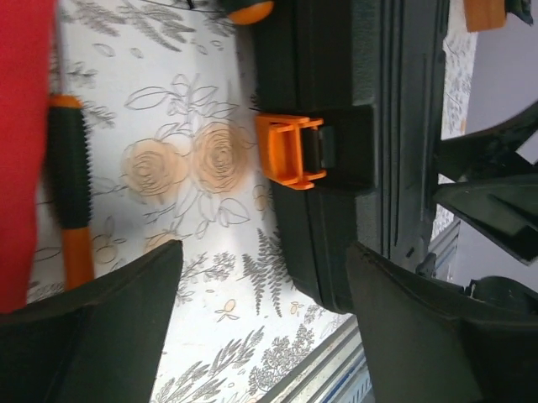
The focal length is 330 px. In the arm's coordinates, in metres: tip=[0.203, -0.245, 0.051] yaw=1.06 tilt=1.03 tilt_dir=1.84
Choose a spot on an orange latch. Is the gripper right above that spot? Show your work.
Orange latch: at (279, 130)
Going straight down, the gripper lands at: (203, 229)
Offset right in the picture ≈ 0.022 m
Offset up in the picture ≈ 0.051 m
Picture right, in the arm's axes = (cos(yaw), sin(yaw)) = (cos(1.06), sin(1.06)) = (0.489, 0.872)
Picture up, in the arm's axes = (-sin(yaw), cos(yaw)) = (-0.872, 0.489)
Move = offset right × picture right + offset up × picture up = 0.022 × (0.489, 0.872) + 0.051 × (-0.872, 0.489) = (-0.034, 0.044) m
New position = tip + move = (0.203, -0.245) + (-0.034, 0.044) = (0.169, -0.201) m
Length of the move = √((-0.034)² + 0.044²) = 0.056 m
Lined up (within 0.02 m)? 0.056 ≥ 0.02, so no
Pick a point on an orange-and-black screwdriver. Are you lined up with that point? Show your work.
Orange-and-black screwdriver: at (68, 155)
Going straight down, the gripper lands at: (203, 229)
Offset right in the picture ≈ -0.064 m
Offset up in the picture ≈ 0.043 m
Picture right, in the arm's axes = (cos(yaw), sin(yaw)) = (cos(1.06), sin(1.06)) = (0.489, 0.872)
Picture up, in the arm's axes = (-sin(yaw), cos(yaw)) = (-0.872, 0.489)
Move = offset right × picture right + offset up × picture up = -0.064 × (0.489, 0.872) + 0.043 × (-0.872, 0.489) = (-0.069, -0.035) m
New position = tip + move = (0.203, -0.245) + (-0.069, -0.035) = (0.134, -0.280) m
Length of the move = √((-0.069)² + (-0.035)²) = 0.077 m
Lined up (within 0.02 m)? 0.077 ≥ 0.02, so no
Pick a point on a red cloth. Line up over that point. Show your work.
Red cloth: at (27, 20)
Going straight down, the gripper lands at: (203, 229)
Offset right in the picture ≈ -0.073 m
Offset up in the picture ≈ 0.082 m
Picture right, in the arm's axes = (cos(yaw), sin(yaw)) = (cos(1.06), sin(1.06)) = (0.489, 0.872)
Picture up, in the arm's axes = (-sin(yaw), cos(yaw)) = (-0.872, 0.489)
Move = offset right × picture right + offset up × picture up = -0.073 × (0.489, 0.872) + 0.082 × (-0.872, 0.489) = (-0.107, -0.024) m
New position = tip + move = (0.203, -0.245) + (-0.107, -0.024) = (0.096, -0.269) m
Length of the move = √((-0.107)² + (-0.024)²) = 0.110 m
Lined up already (within 0.02 m)? 0.110 ≥ 0.02, so no
